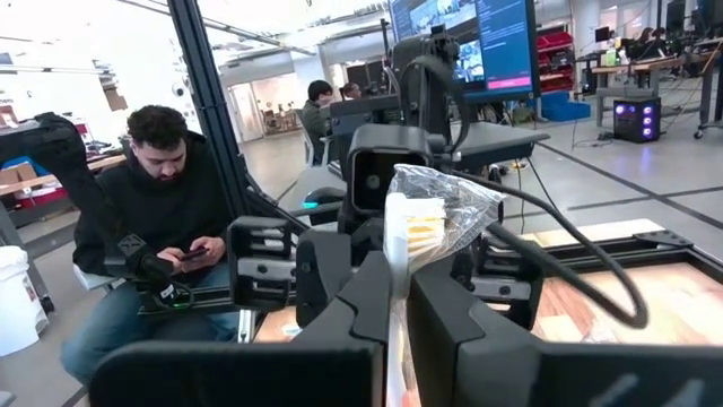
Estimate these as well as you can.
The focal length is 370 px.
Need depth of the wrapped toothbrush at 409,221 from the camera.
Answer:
Approximately 3.8 inches
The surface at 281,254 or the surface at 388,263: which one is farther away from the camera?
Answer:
The surface at 281,254
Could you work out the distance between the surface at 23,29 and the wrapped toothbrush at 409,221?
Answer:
Approximately 218.1 inches
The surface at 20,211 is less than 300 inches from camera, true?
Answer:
Yes
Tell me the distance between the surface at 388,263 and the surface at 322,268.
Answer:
Approximately 3.8 inches
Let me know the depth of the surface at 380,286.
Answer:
Approximately 3.2 inches
